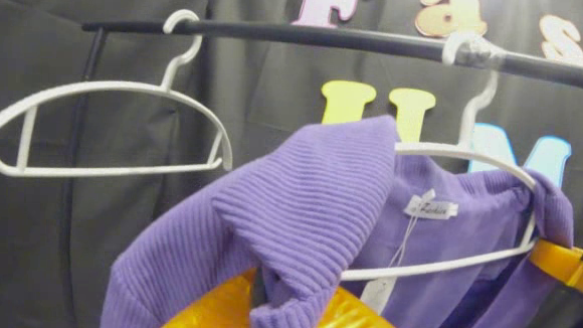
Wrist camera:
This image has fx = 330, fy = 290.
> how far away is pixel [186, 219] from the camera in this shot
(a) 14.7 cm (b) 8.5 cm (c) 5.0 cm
(a) 14.7 cm
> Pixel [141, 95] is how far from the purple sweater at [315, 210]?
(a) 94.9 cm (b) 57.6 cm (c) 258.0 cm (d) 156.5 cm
(a) 94.9 cm
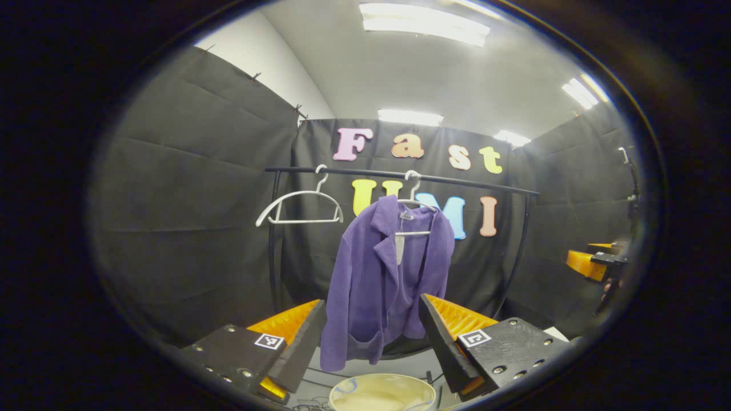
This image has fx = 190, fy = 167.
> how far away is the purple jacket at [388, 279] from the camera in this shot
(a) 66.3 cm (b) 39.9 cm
(b) 39.9 cm
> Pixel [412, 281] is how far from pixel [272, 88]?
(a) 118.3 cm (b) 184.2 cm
(b) 184.2 cm
